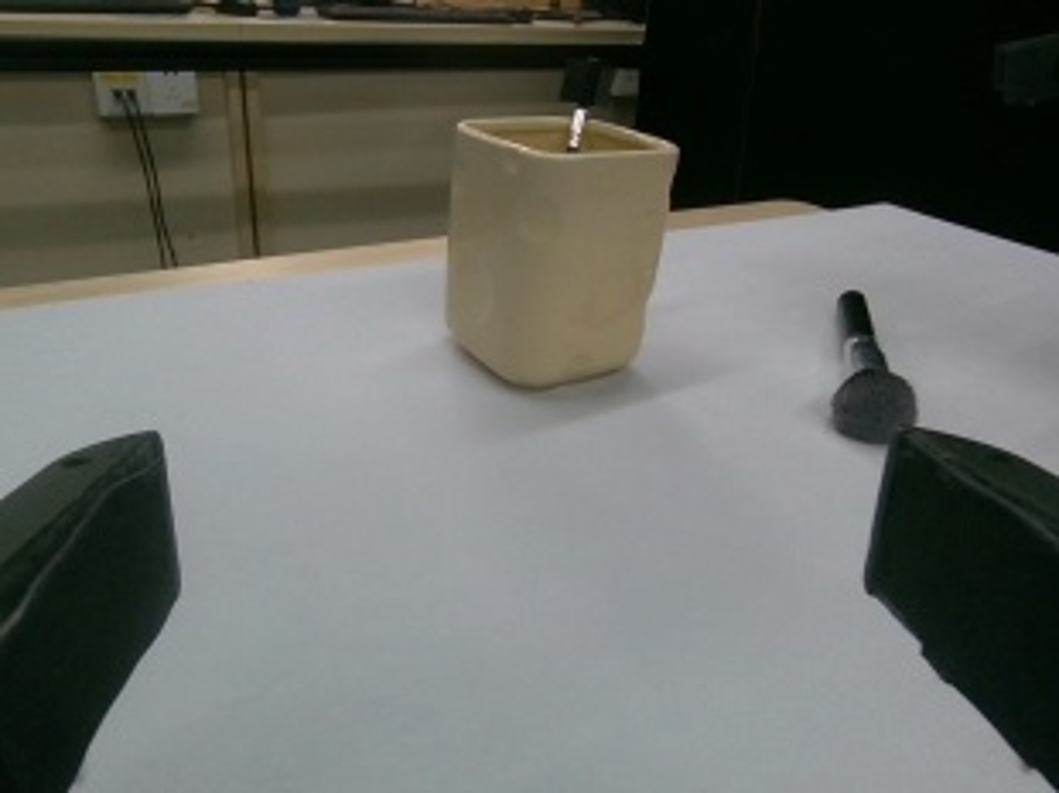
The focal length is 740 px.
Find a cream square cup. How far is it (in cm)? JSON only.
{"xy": [561, 213], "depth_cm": 30.1}
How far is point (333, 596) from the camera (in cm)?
23.1
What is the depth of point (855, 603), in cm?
24.0
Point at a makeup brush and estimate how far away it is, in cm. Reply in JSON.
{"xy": [872, 405], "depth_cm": 32.1}
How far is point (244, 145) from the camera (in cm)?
144.3
